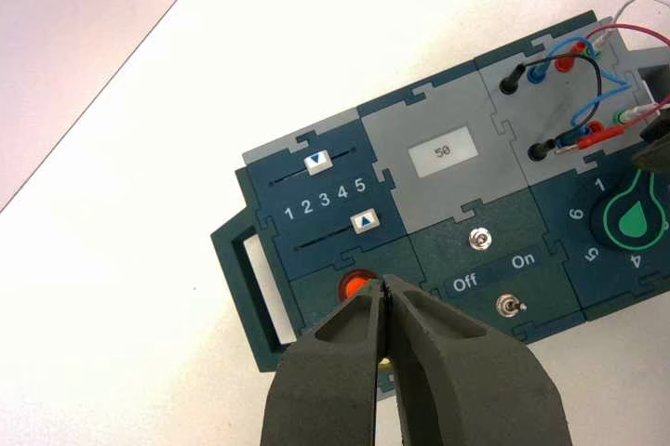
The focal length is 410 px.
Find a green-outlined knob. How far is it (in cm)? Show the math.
Location: (628, 223)
Endpoints: (591, 224), (660, 204)
Apparent span = √((660 - 591)² + (224 - 204)²) = 72 px
Physical span ≈ 5.2 cm
Distance from the camera = focal length × physical span / apparent span = 410 × 5.2 / 72 = 29.6 cm
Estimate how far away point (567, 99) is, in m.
0.317
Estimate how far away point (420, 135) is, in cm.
32.5
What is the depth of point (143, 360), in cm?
41.4
